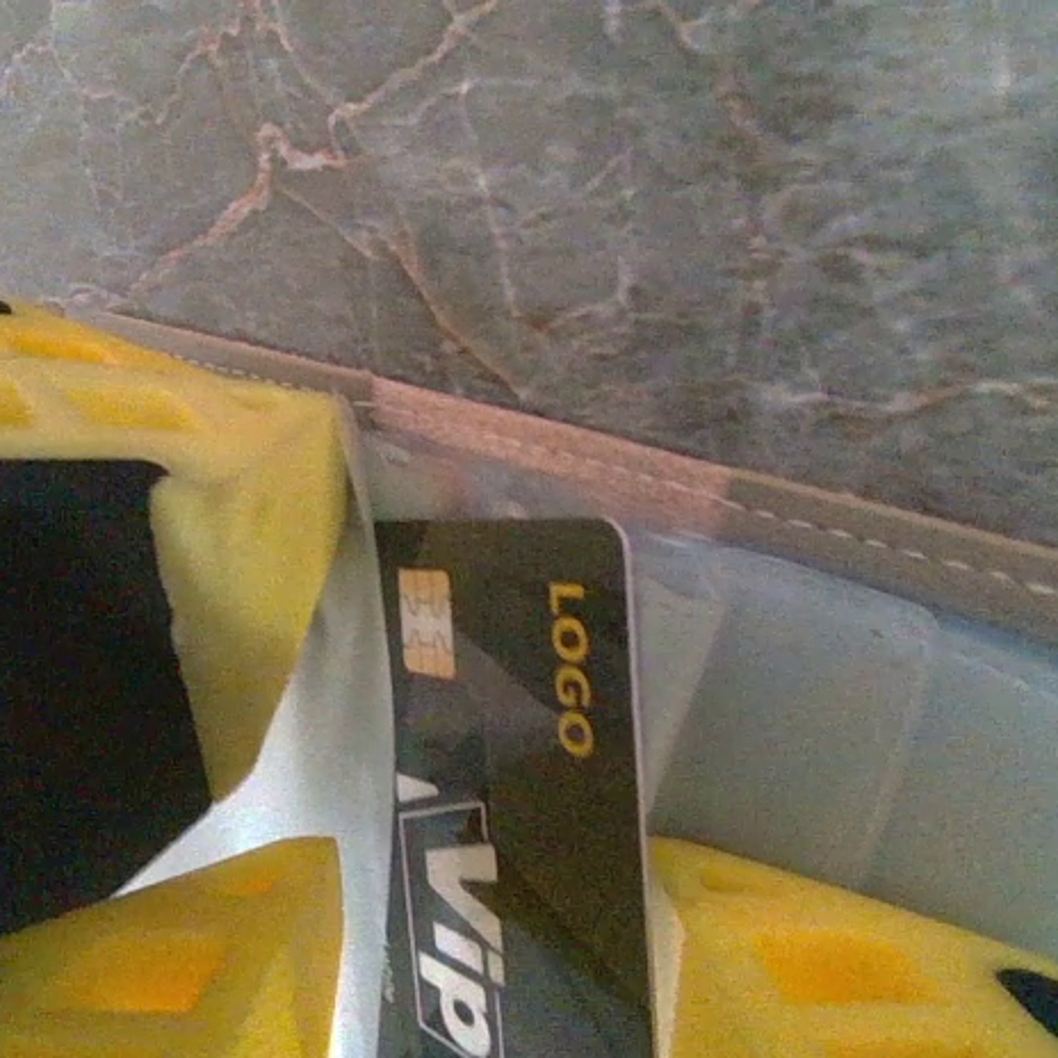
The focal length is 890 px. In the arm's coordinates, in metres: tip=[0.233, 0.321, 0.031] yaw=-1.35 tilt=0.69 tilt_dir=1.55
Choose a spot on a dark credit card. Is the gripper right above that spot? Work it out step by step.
Dark credit card: at (514, 990)
Where the gripper would land: (499, 862)
Offset right in the image ~ 0.003 m
Offset up in the image ~ -0.014 m
Image right, in the arm's axes = (cos(yaw), sin(yaw)) = (cos(-1.35), sin(-1.35)) = (0.219, -0.976)
Image up, in the arm's axes = (-sin(yaw), cos(yaw)) = (0.976, 0.219)
Move = offset right * image right + offset up * image up = 0.003 * (0.219, -0.976) + (-0.014) * (0.976, 0.219) = (-0.013, -0.006) m
Target = tip + move = (0.233, 0.321) + (-0.013, -0.006) = (0.220, 0.315) m
Distance to move = sqrt((-0.013)**2 + (-0.006)**2) = 0.014 m
Lined up (within 0.02 m)? 0.014 < 0.02, so yes
